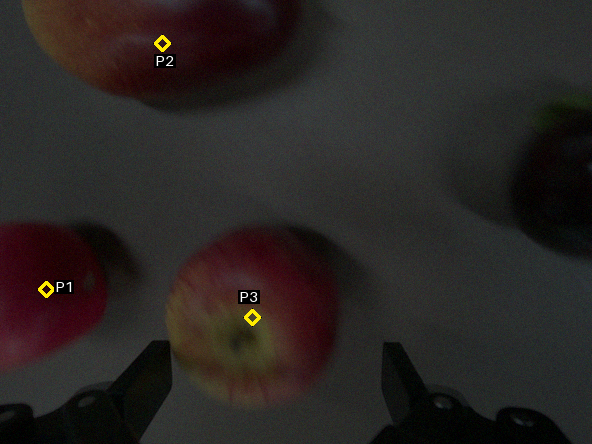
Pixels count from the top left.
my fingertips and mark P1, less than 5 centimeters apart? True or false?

False.

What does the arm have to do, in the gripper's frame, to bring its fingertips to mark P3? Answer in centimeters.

0.7 centimeters to the left; 3.1 centimeters up; 2.8 centimeters back.

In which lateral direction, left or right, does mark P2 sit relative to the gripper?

Left.

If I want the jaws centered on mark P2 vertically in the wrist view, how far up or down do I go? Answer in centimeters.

13.1 centimeters up.

